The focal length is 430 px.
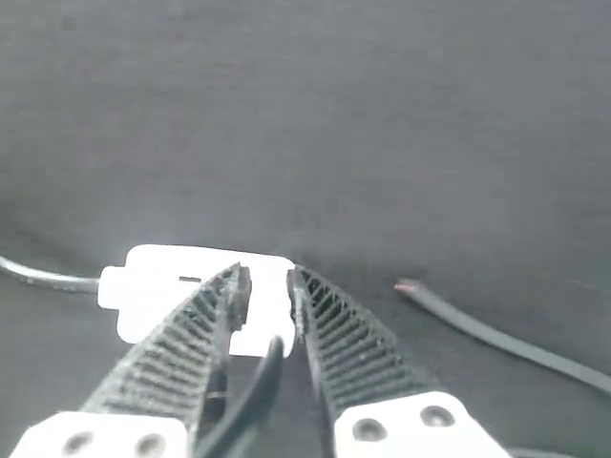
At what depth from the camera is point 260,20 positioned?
0.500 feet

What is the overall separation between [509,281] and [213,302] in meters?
0.11

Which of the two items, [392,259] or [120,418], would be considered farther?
[392,259]

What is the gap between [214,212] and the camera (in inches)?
6.11

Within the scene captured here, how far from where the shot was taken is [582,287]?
0.525 feet

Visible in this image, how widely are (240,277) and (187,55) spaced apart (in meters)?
0.08

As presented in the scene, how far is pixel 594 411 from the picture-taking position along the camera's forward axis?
0.16 m

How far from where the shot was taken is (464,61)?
0.509 feet

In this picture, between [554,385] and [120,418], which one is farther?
[554,385]

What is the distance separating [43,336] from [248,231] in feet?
0.27

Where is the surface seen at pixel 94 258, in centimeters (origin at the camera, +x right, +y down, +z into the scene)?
(-7.8, 1.0, 15.4)

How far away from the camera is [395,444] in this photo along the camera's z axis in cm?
7.4

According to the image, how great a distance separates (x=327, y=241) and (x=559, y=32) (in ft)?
0.37

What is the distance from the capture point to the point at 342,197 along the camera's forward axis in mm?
155

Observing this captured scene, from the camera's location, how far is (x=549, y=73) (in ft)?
0.51

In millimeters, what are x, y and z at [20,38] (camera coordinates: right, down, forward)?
(-102, -67, 150)

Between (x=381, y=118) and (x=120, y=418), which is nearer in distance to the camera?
(x=120, y=418)

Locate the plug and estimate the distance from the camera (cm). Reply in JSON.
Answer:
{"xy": [158, 285], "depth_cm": 15.1}
